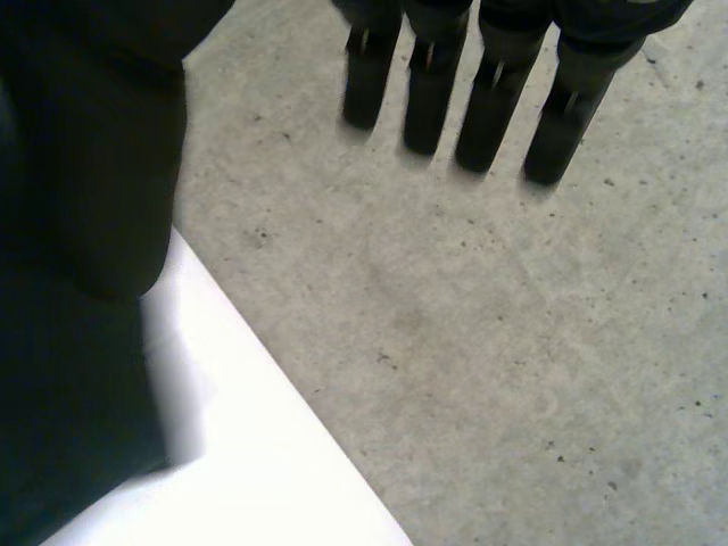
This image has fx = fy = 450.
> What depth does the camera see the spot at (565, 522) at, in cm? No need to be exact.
Around 55 cm
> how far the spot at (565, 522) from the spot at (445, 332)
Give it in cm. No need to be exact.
Around 29 cm
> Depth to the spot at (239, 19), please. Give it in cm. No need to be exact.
Around 51 cm
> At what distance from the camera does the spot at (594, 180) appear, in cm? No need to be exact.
Around 52 cm
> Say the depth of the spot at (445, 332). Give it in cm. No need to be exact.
Around 53 cm
